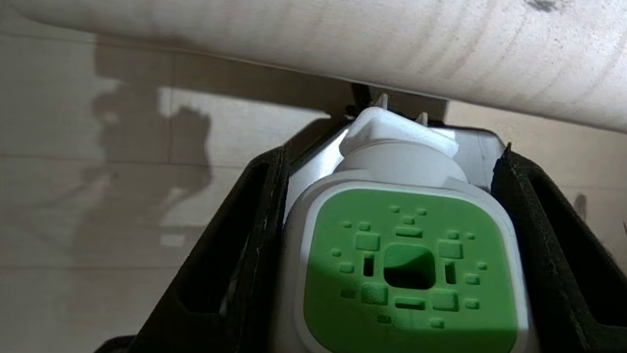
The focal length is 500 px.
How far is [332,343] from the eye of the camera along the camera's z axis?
77mm

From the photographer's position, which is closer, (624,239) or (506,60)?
(506,60)

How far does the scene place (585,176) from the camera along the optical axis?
1.100m

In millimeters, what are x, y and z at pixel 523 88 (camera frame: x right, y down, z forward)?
(101, -42, 231)

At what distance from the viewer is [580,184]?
110.2 centimetres

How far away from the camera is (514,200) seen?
10.6 centimetres

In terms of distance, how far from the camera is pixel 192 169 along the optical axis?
0.940 metres

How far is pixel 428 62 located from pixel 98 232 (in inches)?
33.82

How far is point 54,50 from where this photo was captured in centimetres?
86.8

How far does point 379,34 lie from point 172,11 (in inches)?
3.22

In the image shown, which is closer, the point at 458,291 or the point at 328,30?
the point at 458,291

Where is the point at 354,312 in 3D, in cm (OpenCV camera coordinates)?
(0.7, 2.2, 8.0)

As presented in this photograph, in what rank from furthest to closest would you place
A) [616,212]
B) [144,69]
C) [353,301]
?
[616,212] > [144,69] > [353,301]

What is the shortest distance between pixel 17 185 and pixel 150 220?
0.227 meters

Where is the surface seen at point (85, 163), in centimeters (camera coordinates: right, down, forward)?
(-40.3, -2.2, 91.1)

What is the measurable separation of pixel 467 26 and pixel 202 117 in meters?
0.764

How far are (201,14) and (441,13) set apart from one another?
0.097 m

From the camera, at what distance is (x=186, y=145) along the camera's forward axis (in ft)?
3.053

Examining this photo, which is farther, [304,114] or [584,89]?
[304,114]

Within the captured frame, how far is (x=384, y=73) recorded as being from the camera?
0.733ft

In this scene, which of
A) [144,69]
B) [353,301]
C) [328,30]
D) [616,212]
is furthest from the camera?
[616,212]

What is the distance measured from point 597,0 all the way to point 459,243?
0.186 meters

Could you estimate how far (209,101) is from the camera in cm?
92.1
